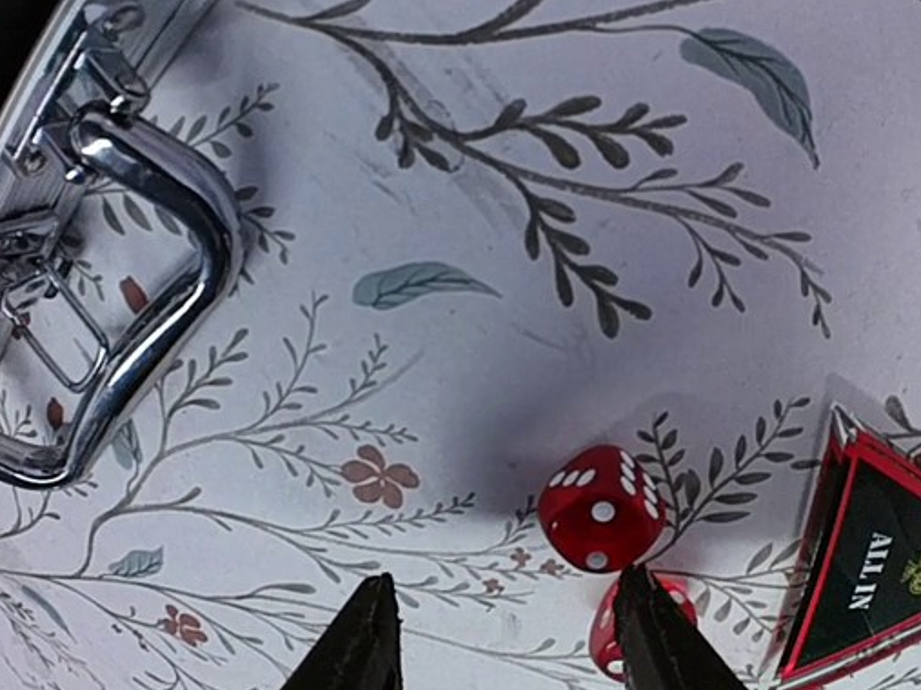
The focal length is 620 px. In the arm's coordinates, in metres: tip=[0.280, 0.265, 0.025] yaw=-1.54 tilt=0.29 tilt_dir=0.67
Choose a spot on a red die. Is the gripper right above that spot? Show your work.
Red die: pixel (600, 507)
Spot straight below the gripper: (522, 541)
Gap right in the image ≈ 0.015 m
Gap up in the image ≈ 0.018 m
Image right, in the arm's axes = (cos(yaw), sin(yaw)) = (cos(-1.54), sin(-1.54)) = (0.031, -1.000)
Image up, in the arm's axes = (-sin(yaw), cos(yaw)) = (1.000, 0.031)
Move = gap right · image right + gap up · image up = 0.015 · (0.031, -1.000) + 0.018 · (1.000, 0.031) = (0.018, -0.014) m
Goal = tip + move = (0.280, 0.265) + (0.018, -0.014) = (0.298, 0.251) m
Length of the move = √(0.018² + (-0.014)²) = 0.023 m
Lined up (within 0.02 m)? 0.023 ≥ 0.02, so no
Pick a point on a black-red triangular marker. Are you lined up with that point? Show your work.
Black-red triangular marker: pixel (887, 565)
Spot straight below the gripper: (522, 541)
Gap right in the image ≈ 0.072 m
Gap up in the image ≈ -0.003 m
Image right, in the arm's axes = (cos(yaw), sin(yaw)) = (cos(-1.54), sin(-1.54)) = (0.031, -1.000)
Image up, in the arm's axes = (-sin(yaw), cos(yaw)) = (1.000, 0.031)
Move = gap right · image right + gap up · image up = 0.072 · (0.031, -1.000) + (-0.003) · (1.000, 0.031) = (-0.001, -0.072) m
Goal = tip + move = (0.280, 0.265) + (-0.001, -0.072) = (0.279, 0.193) m
Length of the move = √((-0.001)² + (-0.072)²) = 0.072 m
Lined up (within 0.02 m)? 0.072 ≥ 0.02, so no
